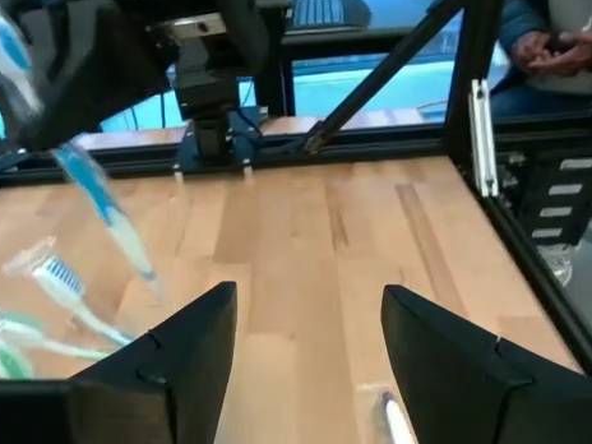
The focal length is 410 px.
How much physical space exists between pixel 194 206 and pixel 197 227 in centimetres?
5.1

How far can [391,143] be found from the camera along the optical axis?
64.4 centimetres

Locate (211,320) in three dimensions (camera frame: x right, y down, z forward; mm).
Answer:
(-17, 19, 79)

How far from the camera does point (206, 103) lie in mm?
563

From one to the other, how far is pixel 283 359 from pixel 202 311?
308 mm

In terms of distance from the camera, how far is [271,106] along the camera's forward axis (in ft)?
3.358

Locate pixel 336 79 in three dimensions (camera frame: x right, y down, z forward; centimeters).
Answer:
(24.7, -89.3, 262.6)

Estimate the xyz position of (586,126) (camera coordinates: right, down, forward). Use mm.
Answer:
(428, -141, 636)

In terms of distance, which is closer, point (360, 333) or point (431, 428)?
point (431, 428)

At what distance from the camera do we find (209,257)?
485 mm

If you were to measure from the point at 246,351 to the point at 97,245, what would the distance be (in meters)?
0.264

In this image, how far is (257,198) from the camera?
0.577m

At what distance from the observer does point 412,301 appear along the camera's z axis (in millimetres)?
94

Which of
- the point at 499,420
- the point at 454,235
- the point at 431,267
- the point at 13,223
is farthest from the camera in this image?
the point at 13,223

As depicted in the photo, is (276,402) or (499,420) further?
(276,402)

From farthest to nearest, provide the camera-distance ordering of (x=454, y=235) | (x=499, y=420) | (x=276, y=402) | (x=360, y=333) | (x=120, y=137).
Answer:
(x=120, y=137), (x=454, y=235), (x=360, y=333), (x=276, y=402), (x=499, y=420)

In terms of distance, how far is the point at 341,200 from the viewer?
0.560 metres

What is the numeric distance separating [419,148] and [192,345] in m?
0.611

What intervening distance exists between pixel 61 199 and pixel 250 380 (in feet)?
1.432

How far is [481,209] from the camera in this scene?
53.3cm

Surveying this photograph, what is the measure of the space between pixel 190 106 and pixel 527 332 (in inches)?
18.74

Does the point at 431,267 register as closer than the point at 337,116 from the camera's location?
Yes

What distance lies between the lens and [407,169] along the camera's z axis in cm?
61.5
